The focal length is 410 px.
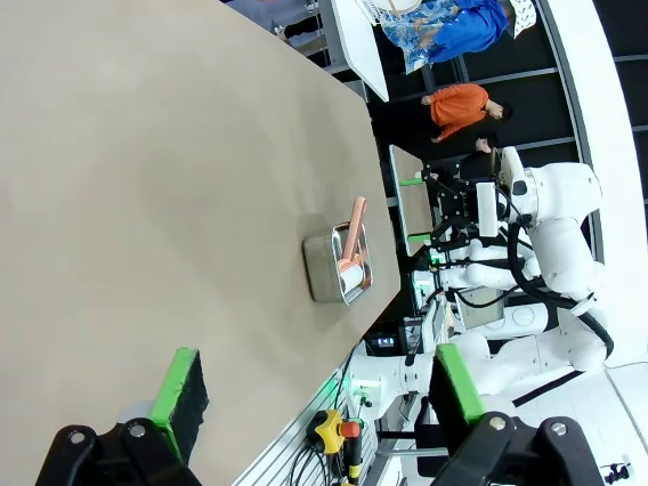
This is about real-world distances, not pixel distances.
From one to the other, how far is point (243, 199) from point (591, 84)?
144.91 inches

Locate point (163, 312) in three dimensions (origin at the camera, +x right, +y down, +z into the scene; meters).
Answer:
(-0.143, 0.062, 0.349)

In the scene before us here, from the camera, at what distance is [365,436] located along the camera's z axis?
114.2cm

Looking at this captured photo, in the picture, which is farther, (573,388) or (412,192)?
(573,388)

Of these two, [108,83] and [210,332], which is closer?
[108,83]

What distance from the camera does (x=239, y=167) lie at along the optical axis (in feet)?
1.659

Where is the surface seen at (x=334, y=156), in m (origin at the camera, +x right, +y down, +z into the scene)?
(0.023, -0.180, 0.855)

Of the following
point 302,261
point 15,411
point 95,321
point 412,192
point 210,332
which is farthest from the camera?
point 412,192

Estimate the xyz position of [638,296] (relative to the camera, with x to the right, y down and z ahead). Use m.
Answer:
(2.742, 0.463, 2.858)

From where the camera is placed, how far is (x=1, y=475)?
0.172 m

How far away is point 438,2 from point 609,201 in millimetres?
2303

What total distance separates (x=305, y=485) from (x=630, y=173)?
3.537 m

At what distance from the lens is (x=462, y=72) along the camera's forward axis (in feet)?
11.335

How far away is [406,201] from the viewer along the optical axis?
221.0 cm

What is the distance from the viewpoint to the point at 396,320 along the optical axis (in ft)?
7.203

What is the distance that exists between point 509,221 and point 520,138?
3191mm

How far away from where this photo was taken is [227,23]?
519mm

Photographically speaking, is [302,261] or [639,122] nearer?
[302,261]

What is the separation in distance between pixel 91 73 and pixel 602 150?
147.26 inches

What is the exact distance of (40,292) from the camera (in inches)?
9.32

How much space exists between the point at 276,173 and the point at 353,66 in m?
0.740

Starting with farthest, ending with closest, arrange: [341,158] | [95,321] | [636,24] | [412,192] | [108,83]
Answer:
1. [636,24]
2. [412,192]
3. [341,158]
4. [108,83]
5. [95,321]

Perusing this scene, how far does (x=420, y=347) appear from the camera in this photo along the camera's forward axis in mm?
2119
